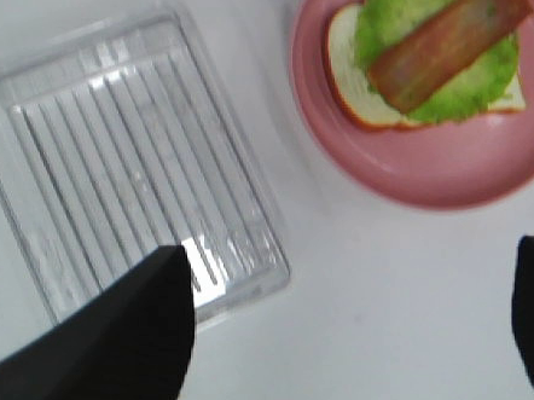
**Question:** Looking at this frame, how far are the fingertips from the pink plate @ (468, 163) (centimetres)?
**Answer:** approx. 32.4 centimetres

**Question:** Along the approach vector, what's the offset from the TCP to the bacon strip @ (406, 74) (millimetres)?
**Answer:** approx. 291 millimetres

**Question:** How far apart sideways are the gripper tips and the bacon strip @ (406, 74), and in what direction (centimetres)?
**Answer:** 4.3 centimetres to the right

